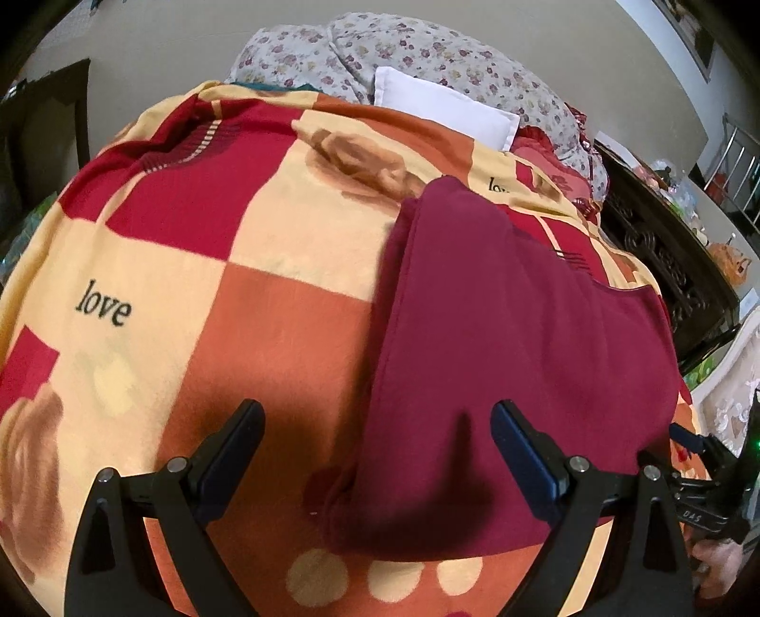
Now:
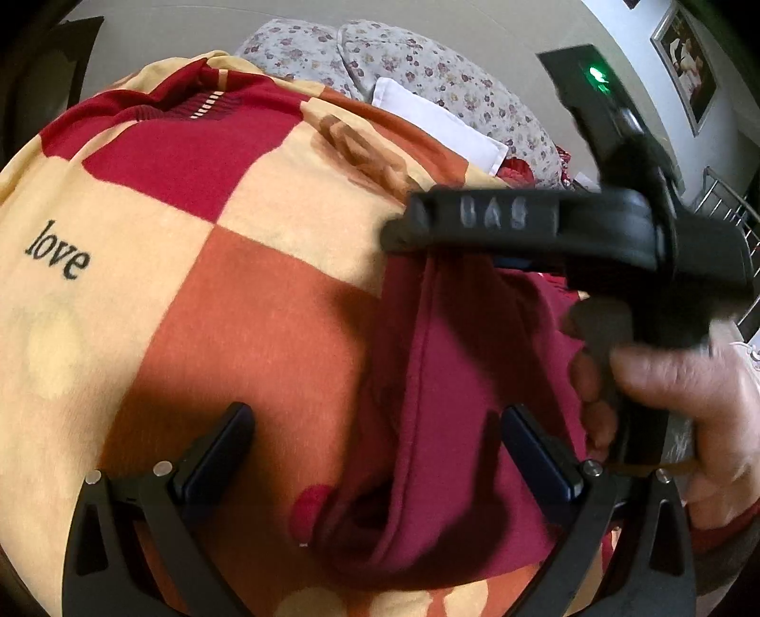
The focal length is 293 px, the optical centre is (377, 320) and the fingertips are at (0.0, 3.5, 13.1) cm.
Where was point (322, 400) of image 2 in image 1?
[328, 399]
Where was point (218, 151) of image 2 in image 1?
[222, 188]
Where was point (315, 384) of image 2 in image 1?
[321, 387]
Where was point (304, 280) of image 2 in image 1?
[306, 300]
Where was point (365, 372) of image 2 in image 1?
[364, 375]
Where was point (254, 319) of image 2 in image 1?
[268, 339]
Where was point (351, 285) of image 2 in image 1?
[349, 296]
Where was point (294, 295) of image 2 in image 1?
[299, 314]
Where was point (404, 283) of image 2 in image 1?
[389, 286]
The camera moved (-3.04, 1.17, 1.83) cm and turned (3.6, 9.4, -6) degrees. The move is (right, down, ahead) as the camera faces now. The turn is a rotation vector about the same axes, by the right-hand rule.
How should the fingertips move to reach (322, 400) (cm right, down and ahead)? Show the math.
Same point in image 1: (328, 399)
Lens distortion: small
Without the rotation = (328, 399) rotated by (-3.6, -9.4, 6) degrees = (266, 415)
Shift in x = 266 - 322 = -56 px
Pixels from centre = 266 - 377 = -111 px
Depth = (focal length · move right - pixels from centre · move ahead) / shift = (293 · (-3.04) - (-111) · 1.83) / (-56) = (-890.72 - (-203.13)) / (-56) = -687.59 / (-56) = 12.3 cm
Right of the camera ≈ -2.4 cm
Down from the camera ≈ 3.5 cm
From the fingertips = (right, down, depth) - fingertips = (-2.4, 3.5, 12.3) - (0.0, 3.5, 13.1) = (-2.4, 0.0, -0.8) cm
Between the fingers? maybe
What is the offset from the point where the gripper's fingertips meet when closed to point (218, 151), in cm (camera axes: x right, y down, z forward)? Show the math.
Same point in image 1: (222, 188)
Lens distortion: too large to triangulate
Depth ≈ 14.3 cm
Right of the camera ≈ -10.1 cm
Down from the camera ≈ -10.7 cm
From the fingertips = (right, down, depth) - fingertips = (-10.1, -10.7, 14.3) - (0.0, 3.5, 13.1) = (-10.1, -14.2, 1.2) cm
Between the fingers? no
